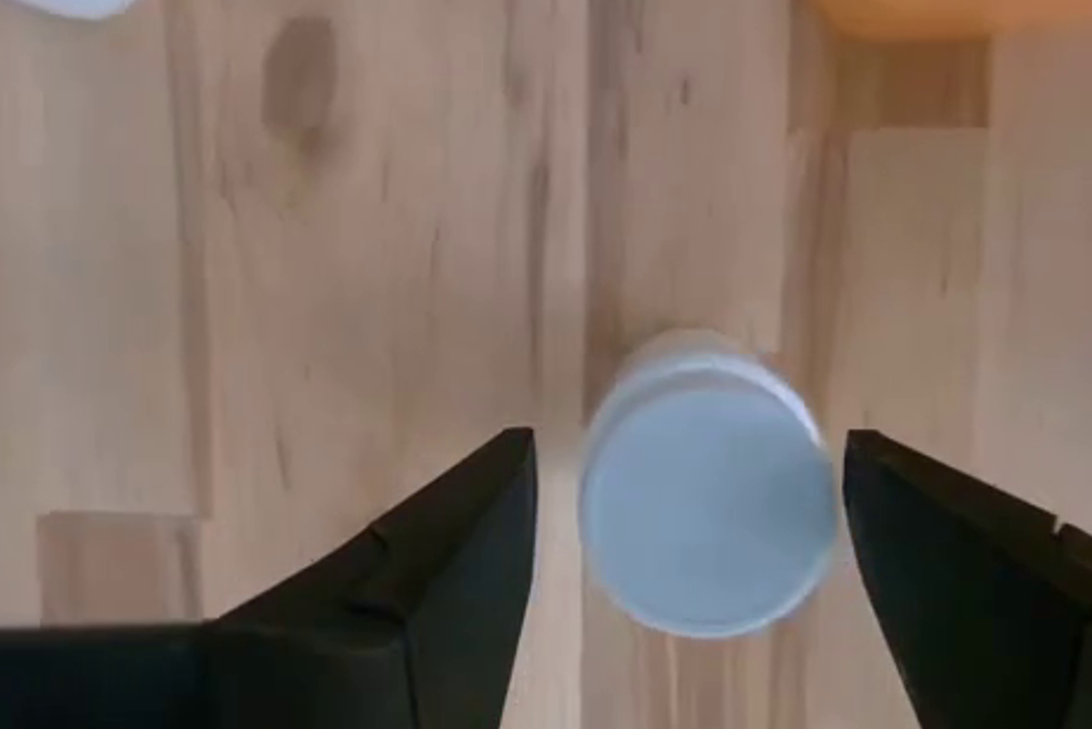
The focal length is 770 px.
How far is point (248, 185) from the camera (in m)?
0.17
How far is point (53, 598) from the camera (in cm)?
18.2
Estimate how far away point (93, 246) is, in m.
0.18
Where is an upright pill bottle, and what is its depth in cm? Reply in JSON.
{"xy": [706, 491], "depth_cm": 10.3}
